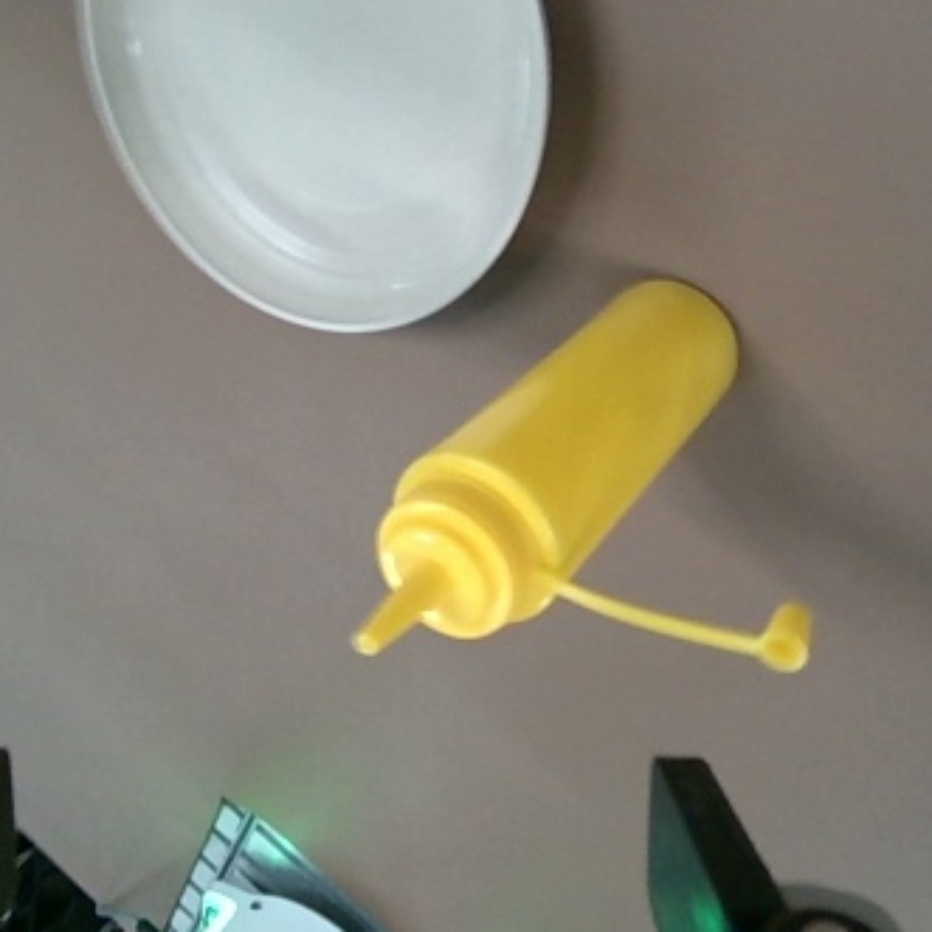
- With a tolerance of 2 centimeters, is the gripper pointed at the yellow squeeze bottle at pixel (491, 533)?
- No.
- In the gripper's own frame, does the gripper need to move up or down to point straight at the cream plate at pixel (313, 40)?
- It's up.
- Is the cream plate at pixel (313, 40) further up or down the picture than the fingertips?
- The cream plate at pixel (313, 40) is further up in the picture.
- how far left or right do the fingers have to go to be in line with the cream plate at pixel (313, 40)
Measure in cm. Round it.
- Just about 2 centimeters left.
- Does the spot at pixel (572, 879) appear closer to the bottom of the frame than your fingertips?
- Yes.
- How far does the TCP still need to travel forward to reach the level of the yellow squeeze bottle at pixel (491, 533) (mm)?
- Still 78 millimeters.
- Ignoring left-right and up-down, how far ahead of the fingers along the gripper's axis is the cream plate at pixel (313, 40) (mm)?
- I'd say 246 millimeters.
